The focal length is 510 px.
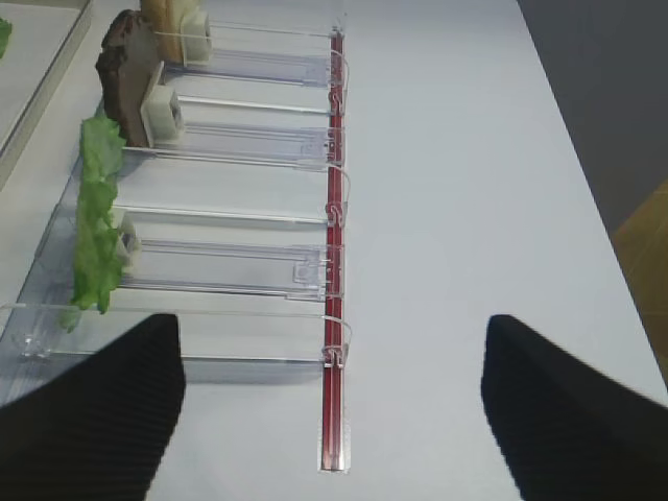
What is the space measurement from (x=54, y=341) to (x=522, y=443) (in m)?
0.27

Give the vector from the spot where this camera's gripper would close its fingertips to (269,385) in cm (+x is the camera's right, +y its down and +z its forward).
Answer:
(-3.7, 5.9, 16.4)

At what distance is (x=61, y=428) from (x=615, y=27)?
0.71 m

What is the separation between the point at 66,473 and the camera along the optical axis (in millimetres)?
72

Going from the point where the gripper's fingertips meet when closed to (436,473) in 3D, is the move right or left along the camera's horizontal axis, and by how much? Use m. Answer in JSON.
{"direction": "right", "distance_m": 0.052}

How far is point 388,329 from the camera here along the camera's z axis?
12.38 inches

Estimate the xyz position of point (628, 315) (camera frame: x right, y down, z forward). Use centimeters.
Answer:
(19.1, 5.3, 33.7)

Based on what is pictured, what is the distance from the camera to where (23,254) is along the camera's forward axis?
0.32 metres

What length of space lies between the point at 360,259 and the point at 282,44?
25.1 centimetres

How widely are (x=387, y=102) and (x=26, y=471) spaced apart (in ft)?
1.37

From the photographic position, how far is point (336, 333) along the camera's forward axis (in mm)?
309

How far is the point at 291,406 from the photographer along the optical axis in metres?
0.28

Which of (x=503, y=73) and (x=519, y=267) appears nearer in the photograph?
(x=519, y=267)

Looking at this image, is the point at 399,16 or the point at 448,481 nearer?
the point at 448,481

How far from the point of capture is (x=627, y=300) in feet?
1.13

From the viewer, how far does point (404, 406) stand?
287 mm

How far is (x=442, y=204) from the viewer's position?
0.38 meters

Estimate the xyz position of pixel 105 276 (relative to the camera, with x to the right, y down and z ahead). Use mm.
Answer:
(-108, 19, 240)

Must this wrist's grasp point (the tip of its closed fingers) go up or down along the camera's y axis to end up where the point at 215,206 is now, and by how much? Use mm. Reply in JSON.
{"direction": "up", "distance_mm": 45}

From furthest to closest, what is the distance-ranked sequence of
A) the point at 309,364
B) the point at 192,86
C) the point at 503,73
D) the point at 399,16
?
the point at 399,16 → the point at 503,73 → the point at 192,86 → the point at 309,364

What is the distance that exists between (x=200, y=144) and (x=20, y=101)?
146 mm

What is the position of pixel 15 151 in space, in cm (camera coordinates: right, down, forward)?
(-23.1, -6.0, 36.9)

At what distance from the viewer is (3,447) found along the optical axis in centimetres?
6.4

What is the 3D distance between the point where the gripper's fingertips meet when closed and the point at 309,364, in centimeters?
18.1

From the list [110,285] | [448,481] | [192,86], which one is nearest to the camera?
[110,285]

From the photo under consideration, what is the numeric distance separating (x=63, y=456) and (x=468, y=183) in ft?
1.18
